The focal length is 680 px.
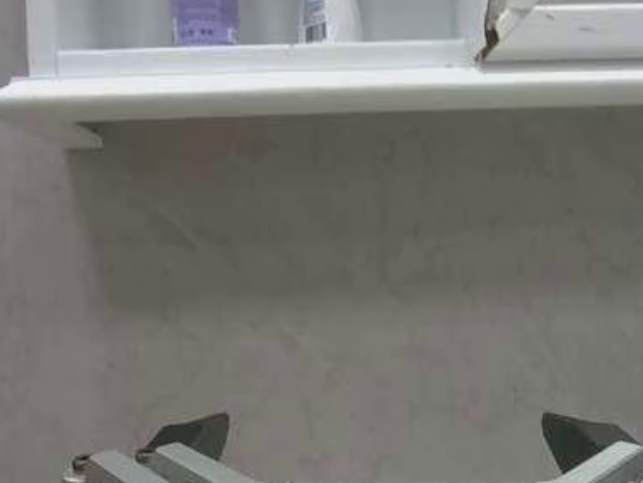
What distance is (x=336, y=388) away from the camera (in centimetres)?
51.7

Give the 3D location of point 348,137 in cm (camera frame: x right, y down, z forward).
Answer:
(2.2, -8.0, 52.3)

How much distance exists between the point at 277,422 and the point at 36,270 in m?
0.218

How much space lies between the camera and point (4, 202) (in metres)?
0.525

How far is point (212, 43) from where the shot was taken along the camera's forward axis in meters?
0.443

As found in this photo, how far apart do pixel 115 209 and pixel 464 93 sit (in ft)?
0.916

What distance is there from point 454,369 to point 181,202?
24.8 centimetres

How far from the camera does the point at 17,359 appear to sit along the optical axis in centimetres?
52.1

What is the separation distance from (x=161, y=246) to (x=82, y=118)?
13.1 centimetres

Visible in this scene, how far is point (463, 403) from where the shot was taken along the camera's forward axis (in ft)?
1.692

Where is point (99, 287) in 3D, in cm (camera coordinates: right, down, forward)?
(-17.0, 3.6, 52.1)

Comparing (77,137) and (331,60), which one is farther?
(77,137)

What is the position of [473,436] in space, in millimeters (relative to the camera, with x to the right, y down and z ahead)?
(119, 153, 515)

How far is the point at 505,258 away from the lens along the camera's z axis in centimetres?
51.9

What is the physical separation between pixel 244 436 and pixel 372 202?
20.6 centimetres

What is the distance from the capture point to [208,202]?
52.2 centimetres

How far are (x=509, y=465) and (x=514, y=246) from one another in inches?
6.77

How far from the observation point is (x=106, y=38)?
20.43 inches

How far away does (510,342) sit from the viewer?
517 mm

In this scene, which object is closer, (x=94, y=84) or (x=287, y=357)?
(x=94, y=84)

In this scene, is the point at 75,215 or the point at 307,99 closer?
the point at 307,99
